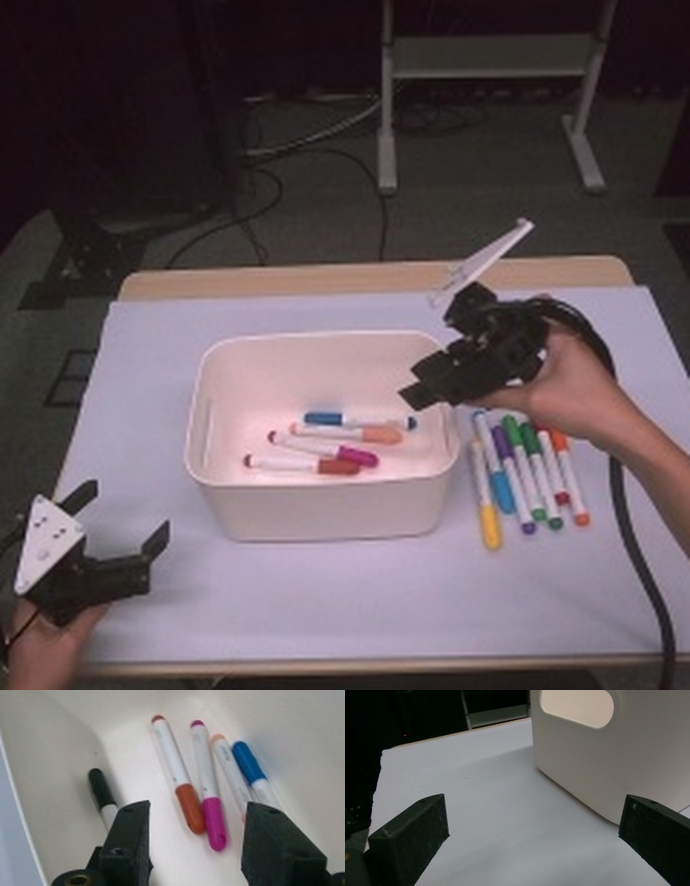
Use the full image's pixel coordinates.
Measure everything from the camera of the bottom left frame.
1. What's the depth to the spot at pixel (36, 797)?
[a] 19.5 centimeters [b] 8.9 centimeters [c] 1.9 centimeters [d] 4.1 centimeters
[a]
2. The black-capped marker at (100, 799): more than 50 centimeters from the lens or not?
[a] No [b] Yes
[a]
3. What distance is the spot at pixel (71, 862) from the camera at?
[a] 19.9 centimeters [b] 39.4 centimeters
[a]
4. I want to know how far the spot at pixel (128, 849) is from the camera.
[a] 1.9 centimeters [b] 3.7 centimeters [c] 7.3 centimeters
[c]
